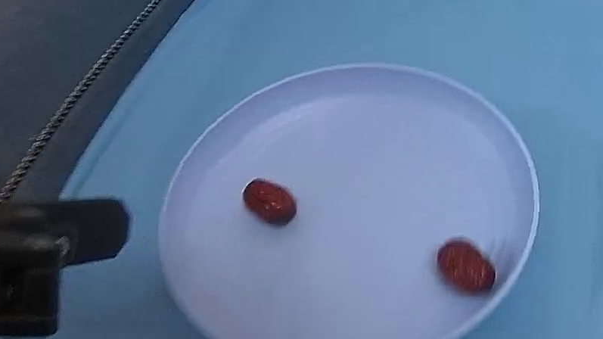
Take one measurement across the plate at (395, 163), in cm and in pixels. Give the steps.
Actual span ~ 19.5 cm
Edge pixels: (160, 220), (537, 220)
Apparent span = 537 - 160 = 377 px
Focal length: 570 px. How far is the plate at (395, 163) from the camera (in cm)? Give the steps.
Distance = focal length * actual span / apparent span = 570 * 19.5 / 377 = 29.5 cm
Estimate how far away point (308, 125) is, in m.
0.34
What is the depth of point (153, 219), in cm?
31.8
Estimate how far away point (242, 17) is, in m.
0.43
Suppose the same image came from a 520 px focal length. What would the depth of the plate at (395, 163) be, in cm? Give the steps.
Distance = focal length * actual span / apparent span = 520 * 19.5 / 377 = 26.9 cm
